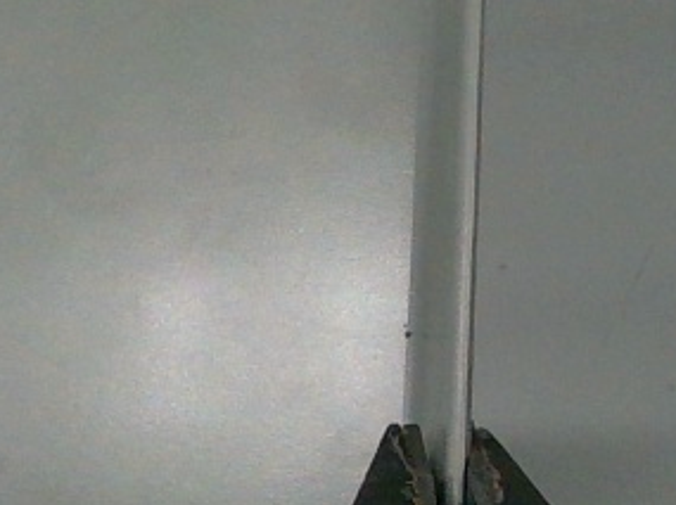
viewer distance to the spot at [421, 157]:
12 cm.
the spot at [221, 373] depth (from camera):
12 cm.
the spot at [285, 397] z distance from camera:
11 cm.
